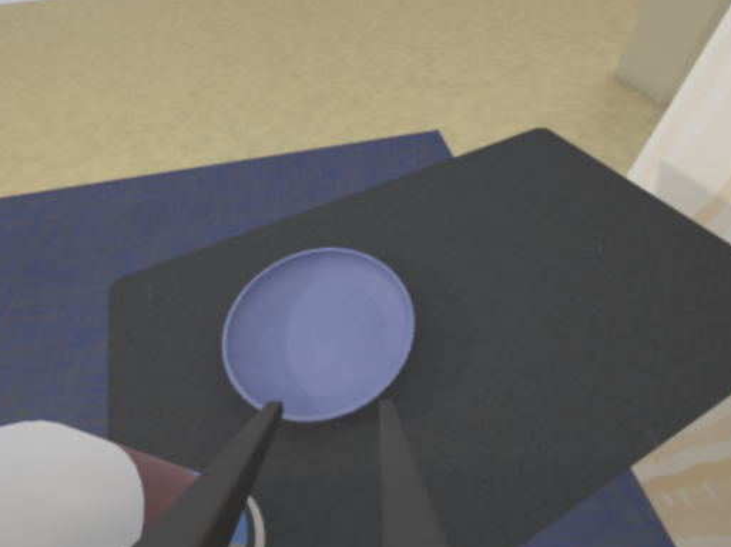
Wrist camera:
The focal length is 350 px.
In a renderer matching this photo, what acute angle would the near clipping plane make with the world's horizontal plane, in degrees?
37 deg
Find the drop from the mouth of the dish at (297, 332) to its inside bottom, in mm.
19mm
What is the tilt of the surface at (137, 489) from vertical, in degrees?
1 deg
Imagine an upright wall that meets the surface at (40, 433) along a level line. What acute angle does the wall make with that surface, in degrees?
26 deg
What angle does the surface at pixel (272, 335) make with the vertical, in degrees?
90 deg
